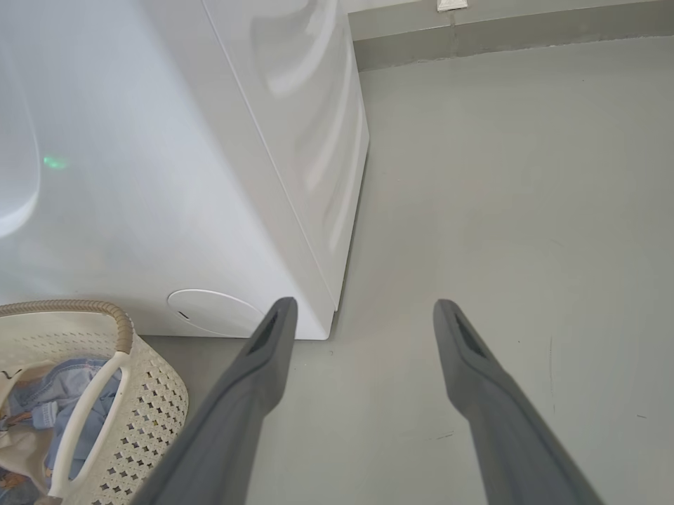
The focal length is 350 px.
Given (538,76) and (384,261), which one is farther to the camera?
(538,76)

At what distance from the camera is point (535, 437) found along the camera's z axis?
63 mm

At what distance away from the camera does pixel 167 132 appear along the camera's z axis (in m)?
0.189

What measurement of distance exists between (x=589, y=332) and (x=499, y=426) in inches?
13.27

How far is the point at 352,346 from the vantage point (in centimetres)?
38.0

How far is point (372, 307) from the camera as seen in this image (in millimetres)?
406

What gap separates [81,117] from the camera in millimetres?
190

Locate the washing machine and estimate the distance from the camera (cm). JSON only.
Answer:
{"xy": [151, 176], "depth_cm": 21.6}

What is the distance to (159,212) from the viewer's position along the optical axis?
24.2cm

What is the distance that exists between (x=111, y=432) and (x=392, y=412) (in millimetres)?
230

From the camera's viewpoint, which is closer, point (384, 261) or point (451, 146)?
point (384, 261)

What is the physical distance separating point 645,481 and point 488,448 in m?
0.300

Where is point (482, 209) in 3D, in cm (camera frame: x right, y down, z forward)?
(19.4, -5.8, 46.1)

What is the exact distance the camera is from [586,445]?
10.67 inches

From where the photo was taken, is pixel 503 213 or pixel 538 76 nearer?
pixel 503 213

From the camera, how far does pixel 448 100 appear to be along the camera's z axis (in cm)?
65.5

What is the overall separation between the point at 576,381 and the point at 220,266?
12.74 inches

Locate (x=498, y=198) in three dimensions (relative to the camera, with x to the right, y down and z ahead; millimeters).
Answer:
(218, -73, 466)
